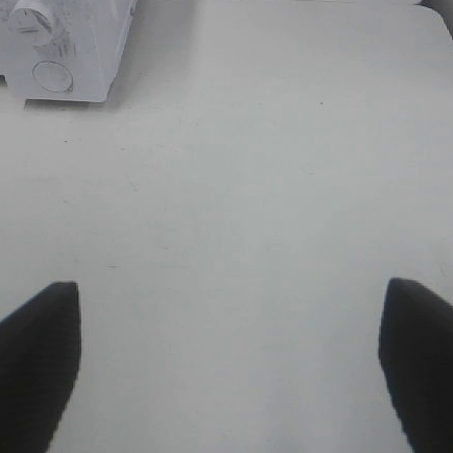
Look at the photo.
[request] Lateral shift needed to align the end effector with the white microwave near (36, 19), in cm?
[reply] 15.3 centimeters left, approximately.
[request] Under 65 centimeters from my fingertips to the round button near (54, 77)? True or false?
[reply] true
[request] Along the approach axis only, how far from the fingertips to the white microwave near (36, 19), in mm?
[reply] Approximately 354 millimeters.
